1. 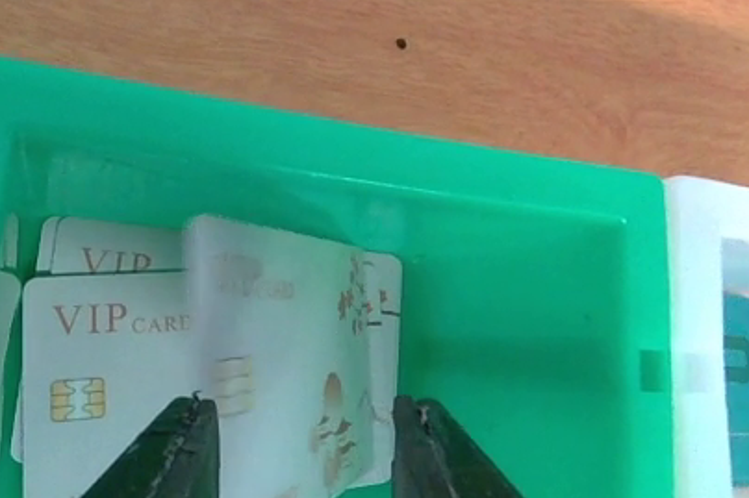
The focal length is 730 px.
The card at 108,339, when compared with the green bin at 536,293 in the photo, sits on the left.
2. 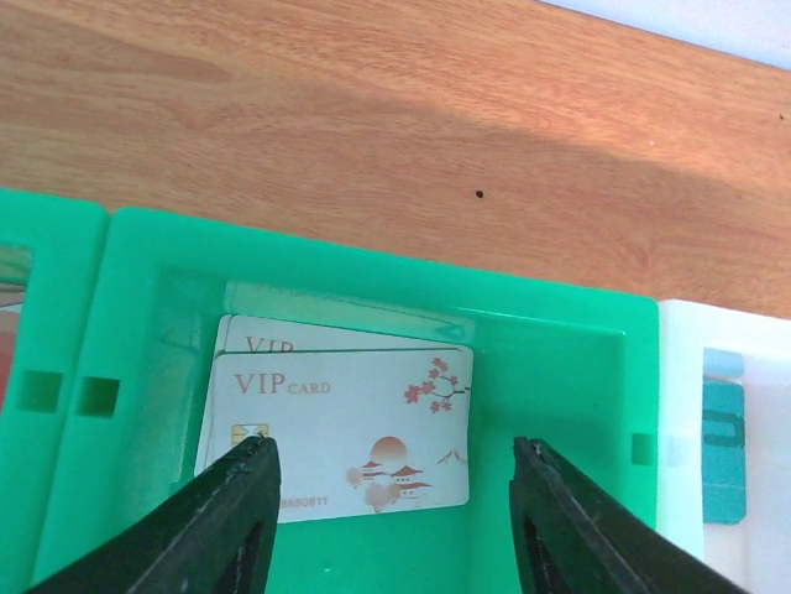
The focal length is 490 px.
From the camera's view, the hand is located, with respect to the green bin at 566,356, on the left.
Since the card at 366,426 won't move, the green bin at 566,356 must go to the left in the image to meet it.
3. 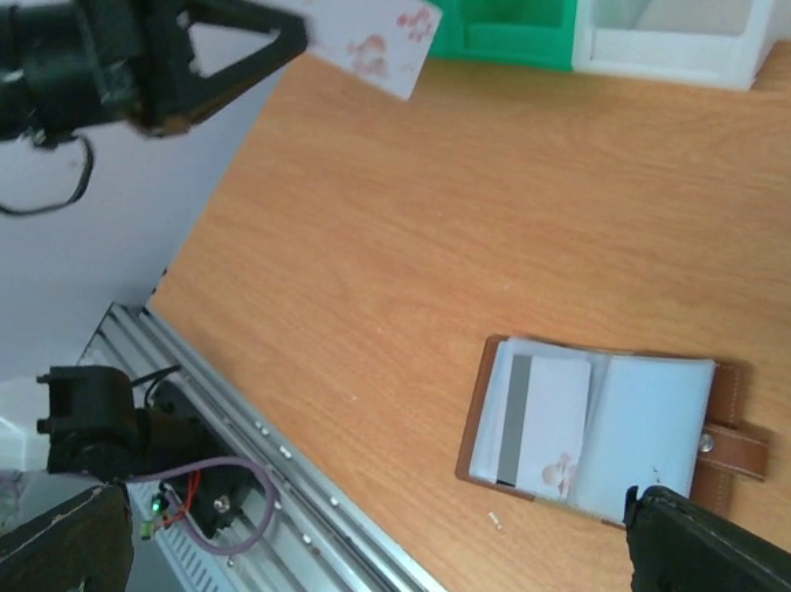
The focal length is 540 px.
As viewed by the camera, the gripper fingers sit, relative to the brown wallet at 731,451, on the left.
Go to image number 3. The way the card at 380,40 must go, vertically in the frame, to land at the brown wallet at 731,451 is down.
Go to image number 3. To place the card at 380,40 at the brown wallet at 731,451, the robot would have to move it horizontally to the right in the image.
